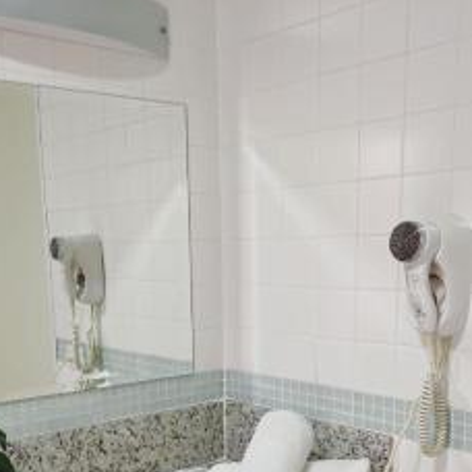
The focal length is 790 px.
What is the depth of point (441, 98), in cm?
141.8
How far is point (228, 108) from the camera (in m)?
1.816
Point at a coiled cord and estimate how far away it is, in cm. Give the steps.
Pixel: (435, 400)
Edges: (431, 456), (439, 338)
Apparent size = √((439 − 431)² + (456 − 338)²) = 118 px
Real size ≈ 21.5 cm
Distance from the camera = focal length × real size / apparent size = 790 × 21.5 / 118 = 143.9 cm
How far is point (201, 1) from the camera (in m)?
1.776
